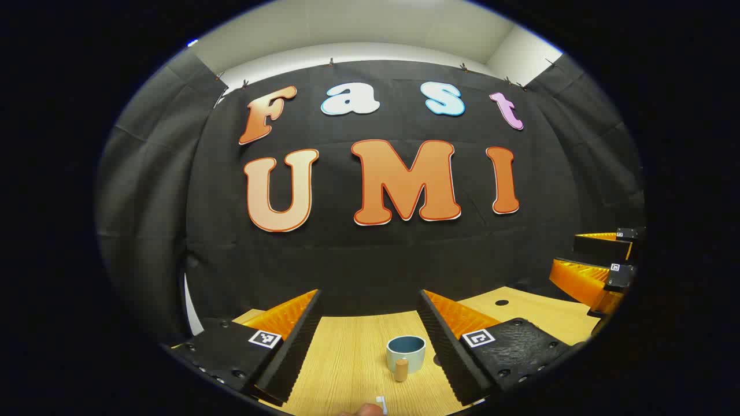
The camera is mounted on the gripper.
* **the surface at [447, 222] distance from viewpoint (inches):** 24.2
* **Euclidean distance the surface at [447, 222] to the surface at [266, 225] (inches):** 25.9
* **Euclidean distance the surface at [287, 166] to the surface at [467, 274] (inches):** 32.8
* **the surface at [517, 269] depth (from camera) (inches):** 21.9
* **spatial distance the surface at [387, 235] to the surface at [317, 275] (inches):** 11.8
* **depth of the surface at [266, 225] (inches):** 23.7
